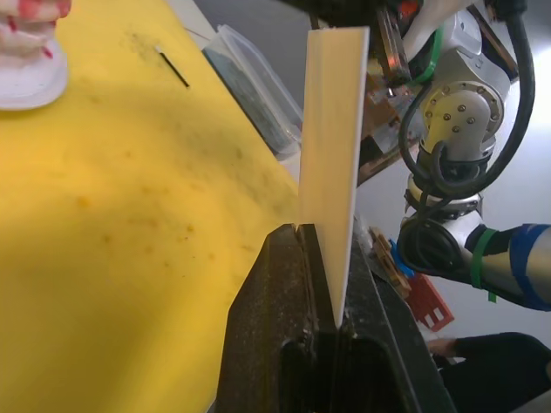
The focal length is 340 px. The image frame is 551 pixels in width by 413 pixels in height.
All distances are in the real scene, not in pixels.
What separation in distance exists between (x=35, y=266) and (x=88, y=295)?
0.02 metres

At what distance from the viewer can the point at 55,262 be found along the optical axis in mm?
144

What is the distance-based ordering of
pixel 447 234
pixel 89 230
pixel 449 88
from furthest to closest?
pixel 447 234 → pixel 449 88 → pixel 89 230

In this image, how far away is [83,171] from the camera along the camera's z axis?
186mm

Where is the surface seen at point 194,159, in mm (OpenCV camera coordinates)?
(-67, -38, 288)

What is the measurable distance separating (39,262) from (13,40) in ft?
0.34

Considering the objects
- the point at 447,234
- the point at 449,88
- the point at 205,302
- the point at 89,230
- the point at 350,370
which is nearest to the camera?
the point at 350,370

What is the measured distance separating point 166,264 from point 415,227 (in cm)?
25.8

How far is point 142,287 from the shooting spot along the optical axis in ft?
0.57

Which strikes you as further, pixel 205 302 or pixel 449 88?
pixel 449 88

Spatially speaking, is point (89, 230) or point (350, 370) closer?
point (350, 370)

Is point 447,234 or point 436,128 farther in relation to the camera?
point 447,234

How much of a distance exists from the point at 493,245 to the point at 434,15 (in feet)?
0.73

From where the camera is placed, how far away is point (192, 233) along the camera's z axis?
0.756 feet

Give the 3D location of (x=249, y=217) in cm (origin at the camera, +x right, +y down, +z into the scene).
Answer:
(-2.3, 1.0, 30.9)

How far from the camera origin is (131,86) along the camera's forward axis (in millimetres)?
275

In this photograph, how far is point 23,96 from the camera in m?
0.17

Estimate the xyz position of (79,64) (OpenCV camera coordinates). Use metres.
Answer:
(-0.135, -0.097, 0.237)

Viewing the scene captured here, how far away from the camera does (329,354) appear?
58 mm

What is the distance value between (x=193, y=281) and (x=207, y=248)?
1.30 inches

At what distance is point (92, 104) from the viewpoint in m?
0.22

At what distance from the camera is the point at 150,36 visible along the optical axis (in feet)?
1.18

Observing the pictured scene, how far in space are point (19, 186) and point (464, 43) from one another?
0.28 meters
